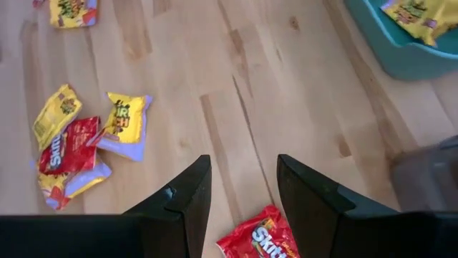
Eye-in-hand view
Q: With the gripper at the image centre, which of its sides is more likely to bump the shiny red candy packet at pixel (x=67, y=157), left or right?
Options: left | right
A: left
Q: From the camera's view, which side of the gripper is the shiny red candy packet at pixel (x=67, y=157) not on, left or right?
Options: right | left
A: right
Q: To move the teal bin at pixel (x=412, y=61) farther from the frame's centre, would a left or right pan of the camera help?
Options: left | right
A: left
